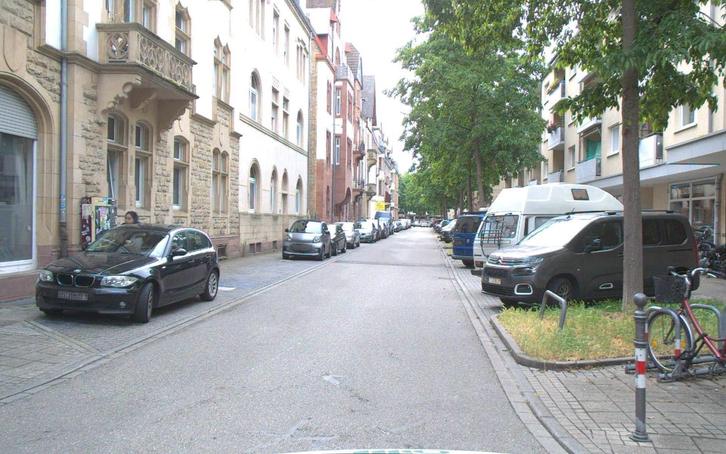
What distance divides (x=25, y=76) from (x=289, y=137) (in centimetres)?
2129

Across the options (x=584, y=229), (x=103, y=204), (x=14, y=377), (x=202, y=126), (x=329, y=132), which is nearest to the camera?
(x=14, y=377)

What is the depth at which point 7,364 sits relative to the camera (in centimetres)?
687

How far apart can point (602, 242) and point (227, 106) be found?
14.6 m

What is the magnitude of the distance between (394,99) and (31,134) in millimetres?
22688

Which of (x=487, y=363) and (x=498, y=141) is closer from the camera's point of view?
(x=487, y=363)

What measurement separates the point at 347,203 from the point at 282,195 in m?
20.1

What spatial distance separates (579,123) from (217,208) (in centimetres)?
1425

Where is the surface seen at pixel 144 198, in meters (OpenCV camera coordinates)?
(-5.77, -0.62, 15.69)

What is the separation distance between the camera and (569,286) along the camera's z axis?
36.7 ft

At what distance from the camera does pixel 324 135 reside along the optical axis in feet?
141

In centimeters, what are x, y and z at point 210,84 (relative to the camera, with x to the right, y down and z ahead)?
(-529, -442, 2041)

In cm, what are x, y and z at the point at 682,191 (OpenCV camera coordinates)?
(1227, -120, 2390)

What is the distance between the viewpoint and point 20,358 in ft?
23.3

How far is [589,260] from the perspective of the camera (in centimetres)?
1127

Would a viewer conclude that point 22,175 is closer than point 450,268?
Yes

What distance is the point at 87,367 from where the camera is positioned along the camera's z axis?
6.88 m

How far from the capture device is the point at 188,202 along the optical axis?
18.8m

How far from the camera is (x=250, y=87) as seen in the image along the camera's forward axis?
25.8 m

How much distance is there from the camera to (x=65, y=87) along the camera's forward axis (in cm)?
1212

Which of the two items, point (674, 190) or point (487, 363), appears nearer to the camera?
point (487, 363)

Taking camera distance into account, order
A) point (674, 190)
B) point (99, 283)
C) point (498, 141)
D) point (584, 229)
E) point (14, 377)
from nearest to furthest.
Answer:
point (14, 377) → point (99, 283) → point (584, 229) → point (674, 190) → point (498, 141)

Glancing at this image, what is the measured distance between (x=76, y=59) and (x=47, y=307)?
524 cm
